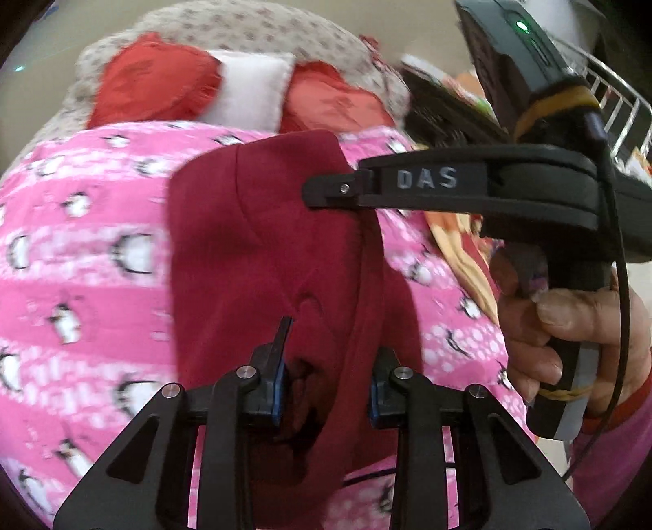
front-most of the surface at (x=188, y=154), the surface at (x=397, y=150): the surface at (x=188, y=154)
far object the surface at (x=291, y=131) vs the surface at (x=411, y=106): the surface at (x=411, y=106)
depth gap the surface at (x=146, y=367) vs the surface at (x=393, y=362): 61 millimetres
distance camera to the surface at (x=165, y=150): 265 millimetres
